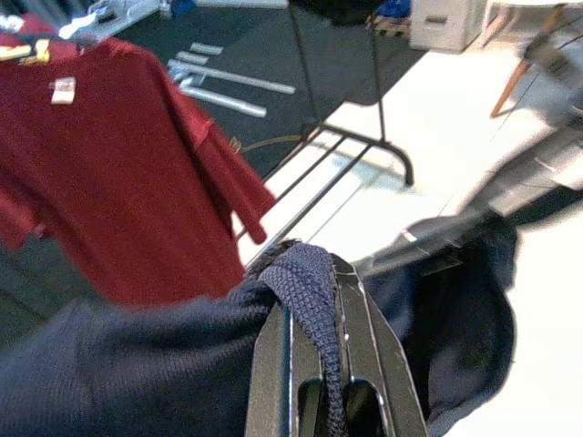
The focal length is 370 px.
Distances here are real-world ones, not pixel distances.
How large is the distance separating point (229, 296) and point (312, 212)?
1.17 meters

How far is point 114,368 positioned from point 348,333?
0.194ft

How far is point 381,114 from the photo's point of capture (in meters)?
1.15

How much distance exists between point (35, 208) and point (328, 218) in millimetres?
830

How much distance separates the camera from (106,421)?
0.276ft

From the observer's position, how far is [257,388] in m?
0.06

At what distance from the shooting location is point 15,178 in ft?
1.78

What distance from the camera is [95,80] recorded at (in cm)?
47.4

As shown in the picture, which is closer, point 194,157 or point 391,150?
point 194,157

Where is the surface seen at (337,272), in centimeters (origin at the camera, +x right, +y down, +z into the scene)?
(1.0, 1.4, 9.1)

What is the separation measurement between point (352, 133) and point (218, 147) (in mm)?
801

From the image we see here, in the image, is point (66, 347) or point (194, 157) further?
point (194, 157)

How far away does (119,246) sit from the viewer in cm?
63.6

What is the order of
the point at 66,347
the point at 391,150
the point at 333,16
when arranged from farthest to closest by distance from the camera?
the point at 391,150
the point at 333,16
the point at 66,347

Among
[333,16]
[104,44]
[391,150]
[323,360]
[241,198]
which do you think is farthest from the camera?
[391,150]

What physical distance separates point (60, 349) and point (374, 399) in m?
0.08

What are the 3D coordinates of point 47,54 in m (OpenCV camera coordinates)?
(-0.312, -0.201, 0.459)

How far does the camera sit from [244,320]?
0.09m

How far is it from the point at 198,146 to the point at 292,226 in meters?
0.71

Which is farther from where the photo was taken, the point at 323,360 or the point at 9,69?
the point at 9,69

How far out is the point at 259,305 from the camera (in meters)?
0.09

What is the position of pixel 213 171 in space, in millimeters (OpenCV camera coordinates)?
(-129, -67, 573)

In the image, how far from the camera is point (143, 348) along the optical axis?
92mm
